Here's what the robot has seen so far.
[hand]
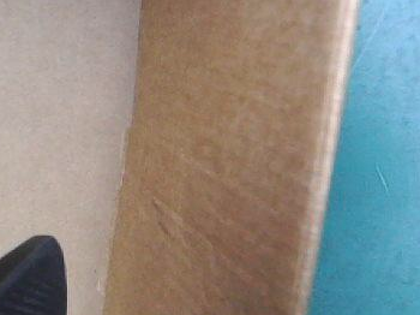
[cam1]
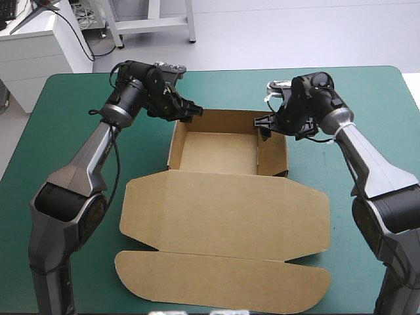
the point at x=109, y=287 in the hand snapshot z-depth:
23 cm.
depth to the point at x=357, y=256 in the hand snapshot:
22 cm.
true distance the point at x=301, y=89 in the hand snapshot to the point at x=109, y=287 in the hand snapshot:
14 cm.
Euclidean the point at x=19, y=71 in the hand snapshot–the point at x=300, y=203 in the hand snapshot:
15 cm.
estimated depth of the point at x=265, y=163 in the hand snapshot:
12 cm.
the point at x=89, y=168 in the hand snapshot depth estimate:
23 cm.
